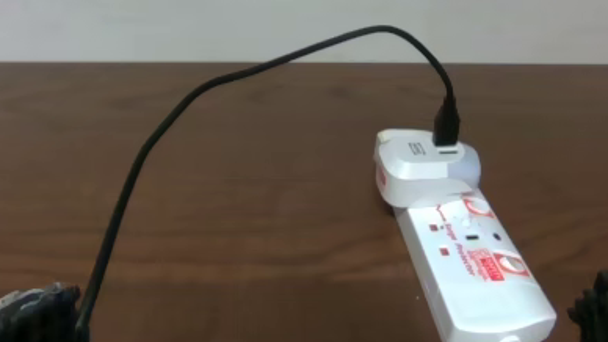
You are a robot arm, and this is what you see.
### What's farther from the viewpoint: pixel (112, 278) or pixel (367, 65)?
Looks like pixel (367, 65).

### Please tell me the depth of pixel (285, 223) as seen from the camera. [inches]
14.6 inches or so.

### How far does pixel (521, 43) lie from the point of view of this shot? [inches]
Looks like 24.9 inches.

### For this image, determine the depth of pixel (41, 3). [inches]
That's 22.2 inches.

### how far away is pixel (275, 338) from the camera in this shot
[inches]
I'd estimate 11.4 inches.

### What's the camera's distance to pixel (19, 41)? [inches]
23.1 inches or so.

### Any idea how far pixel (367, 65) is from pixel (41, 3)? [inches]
Roughly 14.9 inches in a straight line.

